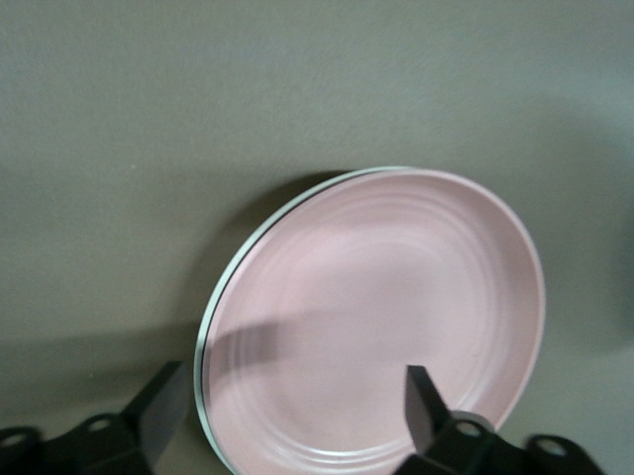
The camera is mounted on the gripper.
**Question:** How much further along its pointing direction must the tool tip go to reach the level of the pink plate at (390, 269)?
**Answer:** Around 0.050 m to go.

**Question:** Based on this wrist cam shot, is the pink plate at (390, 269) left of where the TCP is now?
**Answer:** Nope

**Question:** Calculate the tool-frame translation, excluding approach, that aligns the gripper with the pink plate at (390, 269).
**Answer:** Shift 0.049 m right and 0.043 m up.

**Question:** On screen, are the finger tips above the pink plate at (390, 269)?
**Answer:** Nope.

